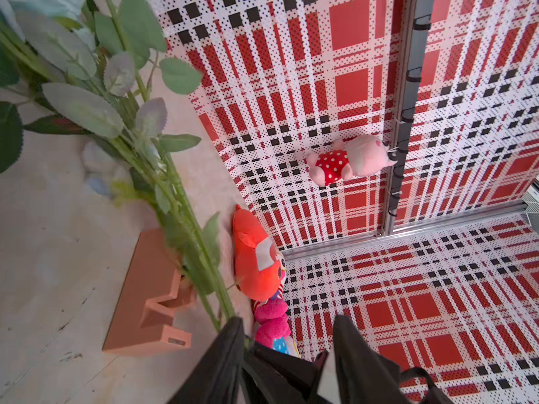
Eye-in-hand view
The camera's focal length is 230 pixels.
- If the gripper moves 0.2 metres straight forward, do its fingertips overshoot the position level with the leaf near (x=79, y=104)? (yes/no)
- yes
- On which side of the gripper does the bouquet appear in the picture, right or left?
- left
- how far and which way, in camera directions (left/right, up/down, forward/back), is the bouquet near (x=65, y=49) from the leaf near (x=79, y=104)? I need it in meters. No need to be exact.
- left 0.01 metres, then up 0.03 metres, then back 0.00 metres
